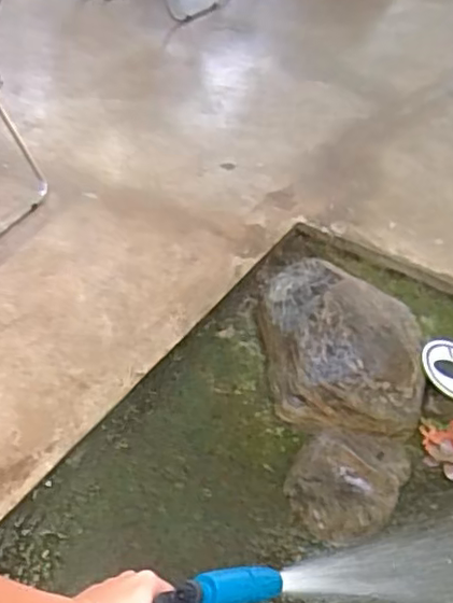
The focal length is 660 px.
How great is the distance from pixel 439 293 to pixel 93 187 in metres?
1.125

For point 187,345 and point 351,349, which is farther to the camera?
point 187,345

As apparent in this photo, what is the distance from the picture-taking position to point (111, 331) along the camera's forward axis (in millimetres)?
1684

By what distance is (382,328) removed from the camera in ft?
4.902

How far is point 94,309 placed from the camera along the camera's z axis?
171.4 centimetres

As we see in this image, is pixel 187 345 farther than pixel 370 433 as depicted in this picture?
Yes

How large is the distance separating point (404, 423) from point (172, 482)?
52.4 centimetres

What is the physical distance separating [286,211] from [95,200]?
23.69 inches

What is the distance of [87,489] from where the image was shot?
4.535 ft

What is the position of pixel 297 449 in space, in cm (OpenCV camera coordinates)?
(15.6, 32.5, 142.8)

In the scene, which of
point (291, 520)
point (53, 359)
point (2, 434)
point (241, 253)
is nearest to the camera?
point (291, 520)

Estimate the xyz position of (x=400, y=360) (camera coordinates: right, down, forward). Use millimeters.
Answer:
(391, 132, 1471)

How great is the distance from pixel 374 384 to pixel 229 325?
17.40 inches

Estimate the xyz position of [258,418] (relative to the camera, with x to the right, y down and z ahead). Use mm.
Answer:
(75, 271, 1515)

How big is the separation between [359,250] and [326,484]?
0.824m

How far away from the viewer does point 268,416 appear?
151.3cm

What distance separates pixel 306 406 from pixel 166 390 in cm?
34.6

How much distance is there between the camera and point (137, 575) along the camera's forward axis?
53.3 cm

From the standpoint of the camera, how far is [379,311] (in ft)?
4.977

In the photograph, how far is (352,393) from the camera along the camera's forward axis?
1.441 m

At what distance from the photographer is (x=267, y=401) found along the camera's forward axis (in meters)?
1.540

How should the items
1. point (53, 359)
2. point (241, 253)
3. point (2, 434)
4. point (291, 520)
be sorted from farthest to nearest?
point (241, 253), point (53, 359), point (2, 434), point (291, 520)

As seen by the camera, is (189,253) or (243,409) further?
(189,253)
